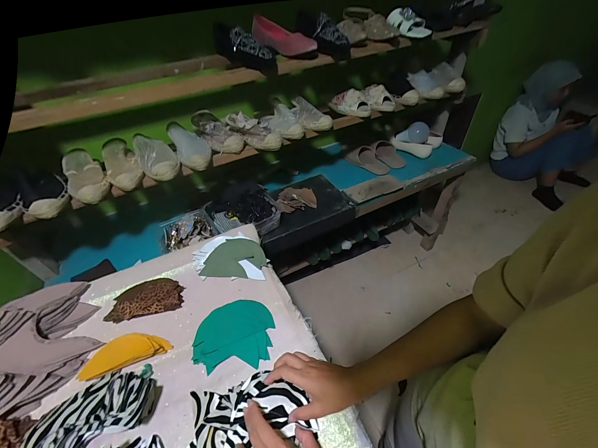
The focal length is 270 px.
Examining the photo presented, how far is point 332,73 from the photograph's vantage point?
2.496 ft

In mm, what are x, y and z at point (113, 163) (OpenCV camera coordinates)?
(-444, -144, 647)

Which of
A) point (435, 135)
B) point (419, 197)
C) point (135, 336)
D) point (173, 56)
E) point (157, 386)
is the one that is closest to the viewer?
point (157, 386)

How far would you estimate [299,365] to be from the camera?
39.4 cm

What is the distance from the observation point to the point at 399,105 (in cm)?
87.4

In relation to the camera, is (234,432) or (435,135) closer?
(234,432)

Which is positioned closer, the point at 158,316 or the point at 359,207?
the point at 158,316

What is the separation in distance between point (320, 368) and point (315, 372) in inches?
0.47

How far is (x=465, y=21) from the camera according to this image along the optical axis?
2.646 feet

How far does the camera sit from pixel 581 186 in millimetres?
1756

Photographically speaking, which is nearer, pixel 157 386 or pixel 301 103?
pixel 157 386

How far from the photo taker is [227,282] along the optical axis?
582 millimetres

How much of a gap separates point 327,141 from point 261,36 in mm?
529

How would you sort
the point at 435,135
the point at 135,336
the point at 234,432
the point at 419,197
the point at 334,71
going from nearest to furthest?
the point at 234,432 < the point at 135,336 < the point at 334,71 < the point at 435,135 < the point at 419,197

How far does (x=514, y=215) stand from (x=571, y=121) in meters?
0.648

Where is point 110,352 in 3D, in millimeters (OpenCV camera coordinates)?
(-328, 226, 470)

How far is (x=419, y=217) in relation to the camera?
1370 mm

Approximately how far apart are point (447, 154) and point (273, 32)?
0.831 metres

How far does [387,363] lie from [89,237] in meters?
1.010

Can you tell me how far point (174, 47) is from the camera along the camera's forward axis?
0.830 meters

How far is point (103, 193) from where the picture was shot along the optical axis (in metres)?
0.612

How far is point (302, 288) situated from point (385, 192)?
656mm

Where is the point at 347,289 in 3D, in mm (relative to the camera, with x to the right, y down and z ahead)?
(245, 330, 1340)
